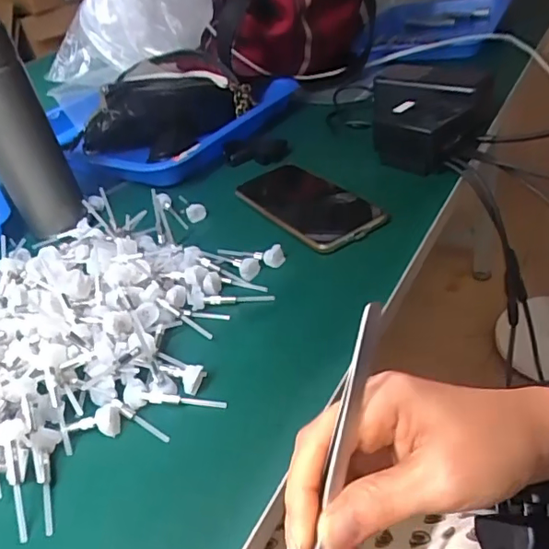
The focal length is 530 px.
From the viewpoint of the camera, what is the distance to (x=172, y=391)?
1.175 ft

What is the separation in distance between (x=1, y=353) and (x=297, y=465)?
0.247 metres

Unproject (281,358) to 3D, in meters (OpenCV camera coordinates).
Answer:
(0.005, 0.060, 0.378)

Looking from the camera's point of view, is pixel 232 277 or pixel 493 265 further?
pixel 493 265

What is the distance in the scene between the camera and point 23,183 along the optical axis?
0.547m

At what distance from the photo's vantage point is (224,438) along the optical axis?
0.330 m

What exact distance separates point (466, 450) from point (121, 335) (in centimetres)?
25.2

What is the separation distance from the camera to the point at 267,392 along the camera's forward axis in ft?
1.164

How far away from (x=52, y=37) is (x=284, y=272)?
1.951 m

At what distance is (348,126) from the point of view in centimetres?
60.8

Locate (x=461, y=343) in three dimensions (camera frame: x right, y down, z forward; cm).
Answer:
(49.2, 18.1, 140.6)

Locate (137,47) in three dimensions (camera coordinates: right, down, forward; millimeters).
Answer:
(-219, -364, 853)

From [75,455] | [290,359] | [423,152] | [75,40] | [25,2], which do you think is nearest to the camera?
[75,455]

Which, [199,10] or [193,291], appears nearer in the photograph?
[193,291]

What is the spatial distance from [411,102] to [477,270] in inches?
40.42

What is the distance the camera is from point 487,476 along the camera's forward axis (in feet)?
0.737

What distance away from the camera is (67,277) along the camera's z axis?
0.406 m

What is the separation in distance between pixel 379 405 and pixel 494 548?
0.116 meters

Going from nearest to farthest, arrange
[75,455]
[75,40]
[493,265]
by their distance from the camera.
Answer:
[75,455] < [75,40] < [493,265]

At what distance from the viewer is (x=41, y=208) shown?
561 mm

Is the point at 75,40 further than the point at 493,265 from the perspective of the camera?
No

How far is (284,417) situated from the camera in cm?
34.0

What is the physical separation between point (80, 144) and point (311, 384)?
1.660 ft
